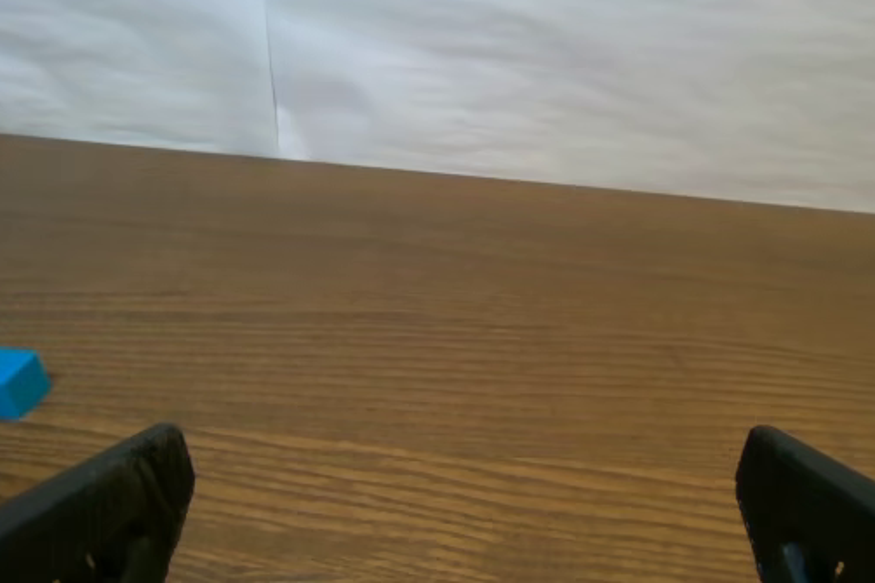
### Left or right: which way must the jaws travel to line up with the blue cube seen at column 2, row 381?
left

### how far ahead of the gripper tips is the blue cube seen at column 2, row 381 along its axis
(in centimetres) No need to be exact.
16 cm

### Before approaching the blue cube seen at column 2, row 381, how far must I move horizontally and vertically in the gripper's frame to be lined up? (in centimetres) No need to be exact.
left 24 cm, then down 12 cm

